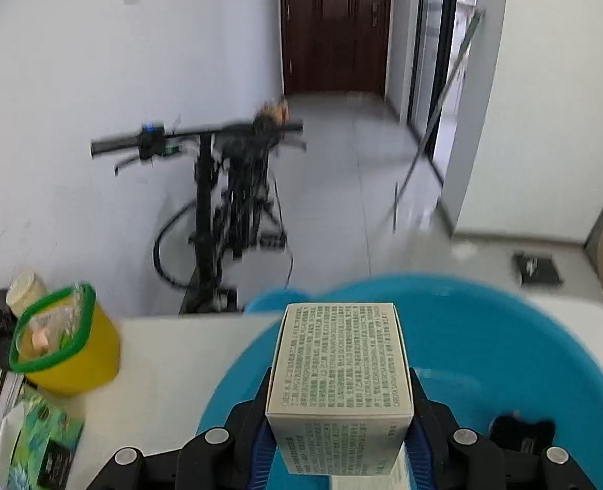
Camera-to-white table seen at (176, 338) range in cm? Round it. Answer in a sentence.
In camera coordinates, the white table seen at (176, 338) has a depth of 35 centimetres.
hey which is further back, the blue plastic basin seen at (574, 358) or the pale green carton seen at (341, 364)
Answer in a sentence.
Of the blue plastic basin seen at (574, 358) and the pale green carton seen at (341, 364), the one farther from the camera is the blue plastic basin.
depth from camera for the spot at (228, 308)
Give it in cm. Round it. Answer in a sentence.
The distance from the camera to the spot at (228, 308) comes out to 83 centimetres.
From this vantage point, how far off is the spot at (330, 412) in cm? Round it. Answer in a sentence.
The spot at (330, 412) sits 8 centimetres from the camera.
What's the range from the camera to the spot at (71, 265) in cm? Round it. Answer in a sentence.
The spot at (71, 265) has a depth from the camera of 63 centimetres.
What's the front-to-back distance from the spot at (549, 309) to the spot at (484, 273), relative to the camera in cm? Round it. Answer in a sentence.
The depth of the spot at (484, 273) exceeds that of the spot at (549, 309) by 103 centimetres.
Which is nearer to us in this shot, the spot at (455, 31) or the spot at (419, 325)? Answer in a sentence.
Out of the spot at (455, 31) and the spot at (419, 325), closest to the camera is the spot at (419, 325).
